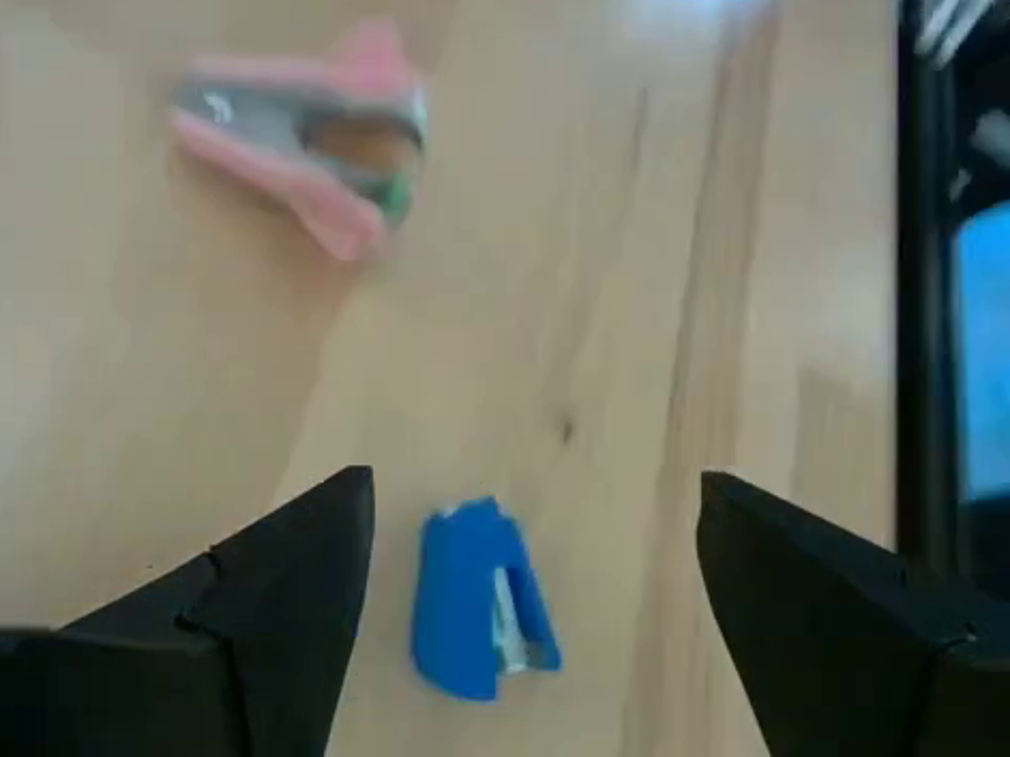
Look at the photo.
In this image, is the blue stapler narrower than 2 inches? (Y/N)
Y
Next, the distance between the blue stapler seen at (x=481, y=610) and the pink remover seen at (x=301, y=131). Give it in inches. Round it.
Approx. 5 inches
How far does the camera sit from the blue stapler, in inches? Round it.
Approx. 6 inches
